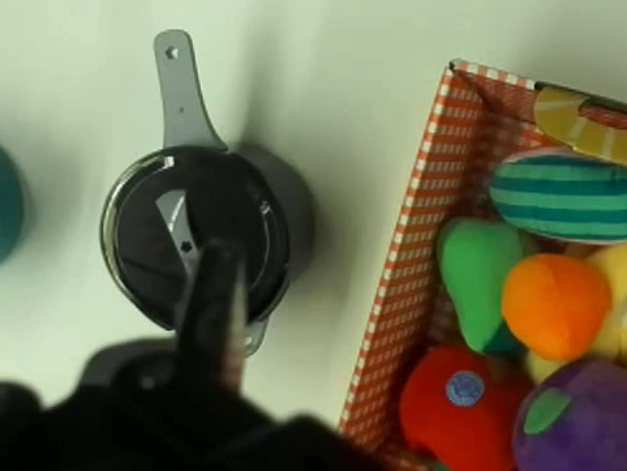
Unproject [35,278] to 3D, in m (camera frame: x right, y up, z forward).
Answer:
(-0.202, -0.031, 0.701)

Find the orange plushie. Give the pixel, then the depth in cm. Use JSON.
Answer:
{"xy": [555, 307], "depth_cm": 51.1}

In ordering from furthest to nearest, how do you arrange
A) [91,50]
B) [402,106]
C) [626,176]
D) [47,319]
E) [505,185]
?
[47,319] → [91,50] → [402,106] → [505,185] → [626,176]

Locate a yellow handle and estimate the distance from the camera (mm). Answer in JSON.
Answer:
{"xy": [571, 120], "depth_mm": 474}

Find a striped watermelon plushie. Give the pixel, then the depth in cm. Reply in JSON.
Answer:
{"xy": [606, 197], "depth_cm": 47.9}

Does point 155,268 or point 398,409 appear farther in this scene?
point 398,409

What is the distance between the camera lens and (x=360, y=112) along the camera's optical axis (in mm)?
625

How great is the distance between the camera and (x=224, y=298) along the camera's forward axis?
0.137 metres

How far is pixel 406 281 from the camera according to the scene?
1.840ft

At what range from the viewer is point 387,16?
610 mm

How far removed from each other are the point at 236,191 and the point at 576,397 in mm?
220

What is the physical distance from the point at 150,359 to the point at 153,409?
10 mm

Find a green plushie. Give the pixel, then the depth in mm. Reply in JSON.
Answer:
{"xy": [475, 278], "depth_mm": 554}

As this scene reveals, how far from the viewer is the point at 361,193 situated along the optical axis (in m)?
0.635

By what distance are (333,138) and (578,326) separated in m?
0.208

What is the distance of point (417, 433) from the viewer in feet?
1.923

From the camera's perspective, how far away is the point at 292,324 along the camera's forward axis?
0.664 m

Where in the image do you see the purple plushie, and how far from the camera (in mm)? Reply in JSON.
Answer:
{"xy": [591, 440], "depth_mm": 500}

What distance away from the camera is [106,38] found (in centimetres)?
65.7

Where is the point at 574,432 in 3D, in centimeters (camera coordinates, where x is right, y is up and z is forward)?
(13.4, -10.0, 50.1)

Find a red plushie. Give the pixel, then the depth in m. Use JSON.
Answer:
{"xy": [462, 433], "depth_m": 0.564}

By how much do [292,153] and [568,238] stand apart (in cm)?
20.9

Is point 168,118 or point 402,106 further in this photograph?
point 402,106
